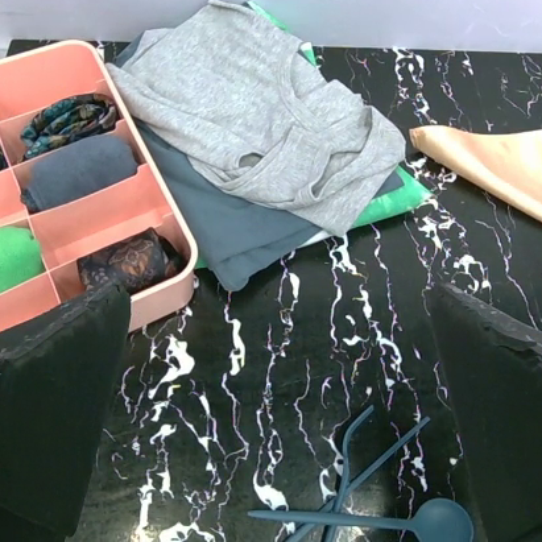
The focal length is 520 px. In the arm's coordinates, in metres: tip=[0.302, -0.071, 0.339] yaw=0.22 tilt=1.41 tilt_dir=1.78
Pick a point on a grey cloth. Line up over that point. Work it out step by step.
Grey cloth: at (282, 139)
Where the gripper would land: (259, 454)
Offset right in the image ≈ 0.012 m
Offset up in the image ≈ 0.290 m
Image right, in the arm's axes = (cos(yaw), sin(yaw)) = (cos(0.22), sin(0.22)) = (0.976, 0.218)
Image up, in the arm's axes = (-sin(yaw), cos(yaw)) = (-0.218, 0.976)
Move = offset right × image right + offset up × image up = 0.012 × (0.976, 0.218) + 0.290 × (-0.218, 0.976) = (-0.052, 0.286) m
New position = tip + move = (0.302, -0.071) + (-0.052, 0.286) = (0.250, 0.215) m
Length of the move = √((-0.052)² + 0.286²) = 0.291 m
Lined up to begin with (within 0.02 m)? 0.291 ≥ 0.02, so no
